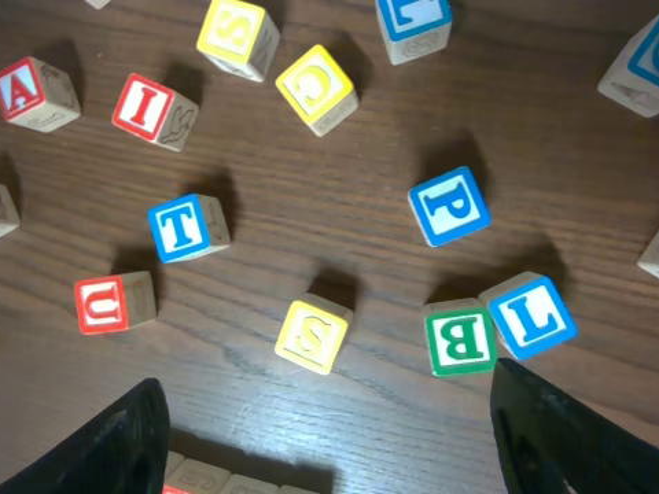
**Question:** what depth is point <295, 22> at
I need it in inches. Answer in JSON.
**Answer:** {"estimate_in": 9.8}

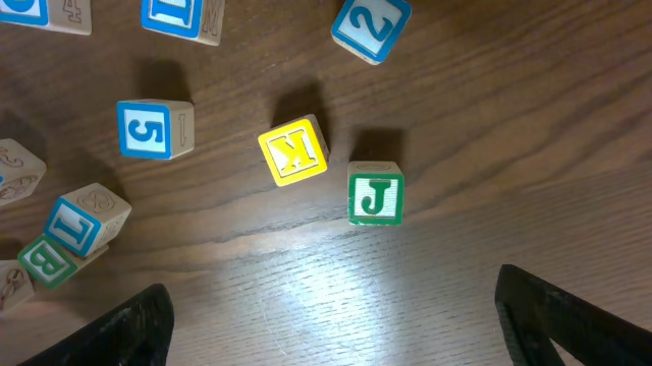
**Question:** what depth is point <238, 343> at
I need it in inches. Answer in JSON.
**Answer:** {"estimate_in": 10.0}

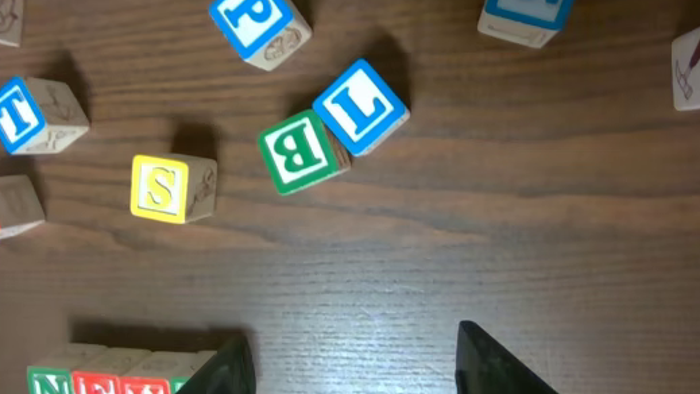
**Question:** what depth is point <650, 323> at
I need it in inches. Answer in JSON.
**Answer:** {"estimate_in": 7.9}

